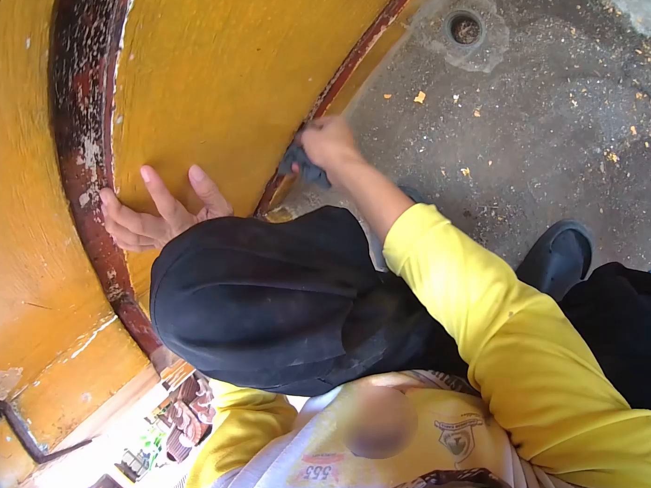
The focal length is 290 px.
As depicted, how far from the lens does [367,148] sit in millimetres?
474

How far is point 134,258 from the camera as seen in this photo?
0.292 m

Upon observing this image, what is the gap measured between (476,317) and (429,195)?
0.882 ft

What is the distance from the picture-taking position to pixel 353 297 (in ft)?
0.826

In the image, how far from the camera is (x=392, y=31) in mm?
289

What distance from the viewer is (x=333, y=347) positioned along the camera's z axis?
0.192 metres

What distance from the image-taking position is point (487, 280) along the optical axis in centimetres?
23.4

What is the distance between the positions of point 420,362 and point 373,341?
0.296ft

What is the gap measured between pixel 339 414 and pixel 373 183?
0.245 m

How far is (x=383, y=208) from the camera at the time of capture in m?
0.305

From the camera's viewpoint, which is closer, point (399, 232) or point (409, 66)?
point (399, 232)

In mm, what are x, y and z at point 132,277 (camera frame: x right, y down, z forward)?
(-253, 48, 313)

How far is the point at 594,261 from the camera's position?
31.7cm

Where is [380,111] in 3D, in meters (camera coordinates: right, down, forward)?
(0.087, -0.214, 0.425)

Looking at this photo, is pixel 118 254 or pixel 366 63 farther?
pixel 366 63

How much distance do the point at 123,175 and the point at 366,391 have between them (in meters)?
0.292

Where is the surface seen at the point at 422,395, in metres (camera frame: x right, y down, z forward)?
(0.089, 0.148, 0.238)

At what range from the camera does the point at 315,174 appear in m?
0.376

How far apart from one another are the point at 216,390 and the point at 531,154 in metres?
0.565

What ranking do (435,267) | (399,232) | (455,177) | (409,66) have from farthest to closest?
(455,177) > (409,66) > (399,232) > (435,267)

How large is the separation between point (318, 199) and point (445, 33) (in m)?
0.401

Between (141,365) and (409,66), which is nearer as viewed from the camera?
(141,365)

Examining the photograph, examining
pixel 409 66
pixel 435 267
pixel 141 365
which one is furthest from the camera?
pixel 409 66
